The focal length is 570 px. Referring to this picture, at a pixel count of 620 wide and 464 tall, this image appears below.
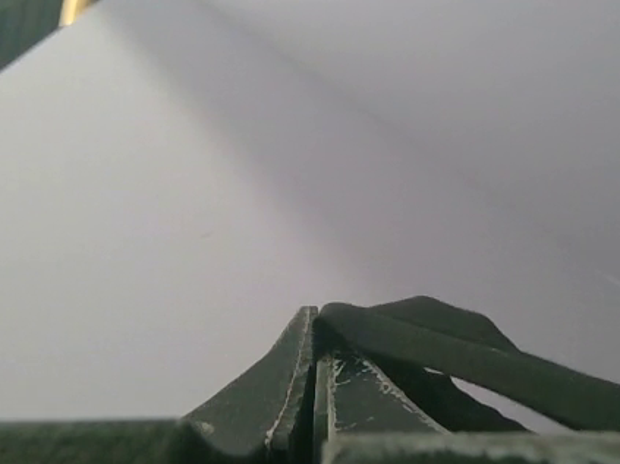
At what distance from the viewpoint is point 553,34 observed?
0.589 m

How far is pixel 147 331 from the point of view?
40.8cm

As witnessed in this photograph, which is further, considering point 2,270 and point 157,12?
point 157,12

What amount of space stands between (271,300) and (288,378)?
37.9cm

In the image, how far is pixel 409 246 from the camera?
1.943 feet

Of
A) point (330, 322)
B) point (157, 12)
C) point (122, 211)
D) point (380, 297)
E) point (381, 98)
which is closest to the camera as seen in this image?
point (330, 322)

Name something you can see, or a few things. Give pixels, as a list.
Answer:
- shirt (463,353)

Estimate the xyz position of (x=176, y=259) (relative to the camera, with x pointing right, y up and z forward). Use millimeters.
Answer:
(-103, -21, 453)

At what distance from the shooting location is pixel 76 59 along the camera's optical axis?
0.527 m

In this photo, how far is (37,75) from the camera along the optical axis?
0.496 metres

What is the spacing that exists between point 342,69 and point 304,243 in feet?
0.907

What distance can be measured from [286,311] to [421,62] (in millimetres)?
356

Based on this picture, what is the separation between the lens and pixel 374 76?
27.14 inches

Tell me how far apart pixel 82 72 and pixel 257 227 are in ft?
0.688

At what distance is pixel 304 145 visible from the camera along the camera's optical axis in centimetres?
60.8

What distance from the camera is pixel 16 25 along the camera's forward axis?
284.7 centimetres

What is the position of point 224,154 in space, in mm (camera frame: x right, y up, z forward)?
(-79, 73, 544)

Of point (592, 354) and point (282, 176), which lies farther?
point (592, 354)
